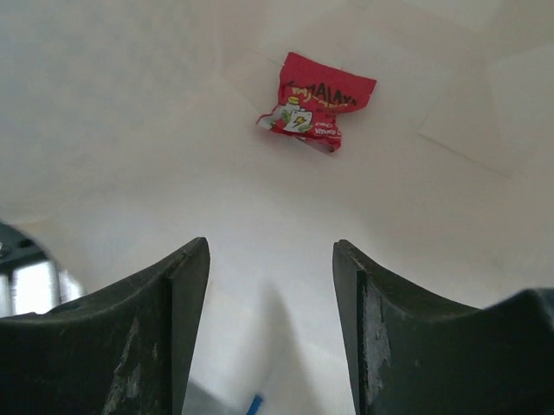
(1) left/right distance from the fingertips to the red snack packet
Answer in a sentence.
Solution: The arm's lateral step to align the jaws with the red snack packet is 1.3 in to the right.
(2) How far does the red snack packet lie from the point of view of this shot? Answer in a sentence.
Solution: Relative to the camera, the red snack packet sits at a depth of 12.3 in.
